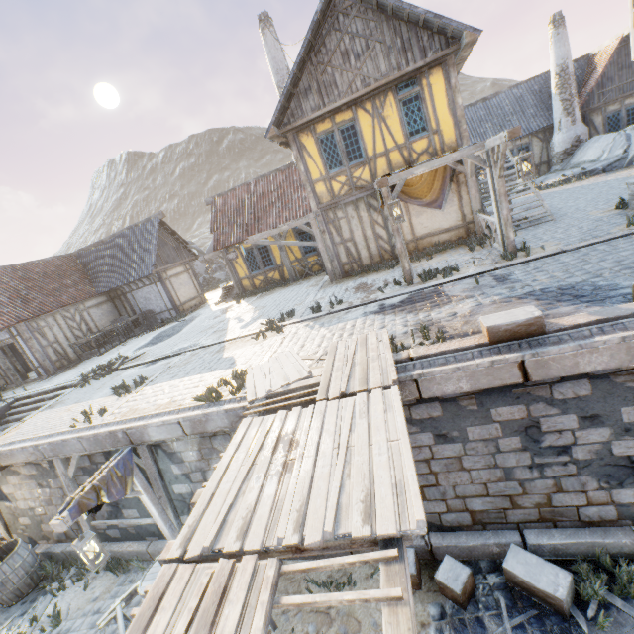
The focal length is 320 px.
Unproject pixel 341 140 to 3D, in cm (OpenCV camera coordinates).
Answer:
(88, -645, 1155)

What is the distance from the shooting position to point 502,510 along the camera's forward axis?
16.7ft

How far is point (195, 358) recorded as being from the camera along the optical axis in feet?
32.7

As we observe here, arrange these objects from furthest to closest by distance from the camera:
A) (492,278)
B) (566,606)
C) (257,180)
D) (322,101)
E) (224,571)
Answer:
(257,180) > (322,101) > (492,278) > (566,606) > (224,571)

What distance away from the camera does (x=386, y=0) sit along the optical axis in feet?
30.1

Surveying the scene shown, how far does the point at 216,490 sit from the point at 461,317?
16.8 feet

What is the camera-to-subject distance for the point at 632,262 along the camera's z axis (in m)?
5.87

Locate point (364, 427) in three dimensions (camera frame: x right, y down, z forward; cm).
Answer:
(55, 130, 373)

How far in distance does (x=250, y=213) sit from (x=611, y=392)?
16.0 meters

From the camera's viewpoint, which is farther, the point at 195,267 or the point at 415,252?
the point at 195,267

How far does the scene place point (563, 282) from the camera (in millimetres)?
6055

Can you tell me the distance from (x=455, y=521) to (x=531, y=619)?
4.49ft

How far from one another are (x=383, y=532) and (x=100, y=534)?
8.98m

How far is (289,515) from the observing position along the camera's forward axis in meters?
2.94

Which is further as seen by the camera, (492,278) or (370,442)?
(492,278)

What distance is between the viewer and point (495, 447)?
493cm

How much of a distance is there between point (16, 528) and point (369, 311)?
1166 centimetres

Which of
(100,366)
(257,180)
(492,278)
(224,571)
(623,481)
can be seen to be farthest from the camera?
(257,180)

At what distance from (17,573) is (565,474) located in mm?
11960

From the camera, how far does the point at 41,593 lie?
25.2 feet

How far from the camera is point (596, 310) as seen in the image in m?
4.53

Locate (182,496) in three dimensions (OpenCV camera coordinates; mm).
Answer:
(-2951, 3953, 6969)
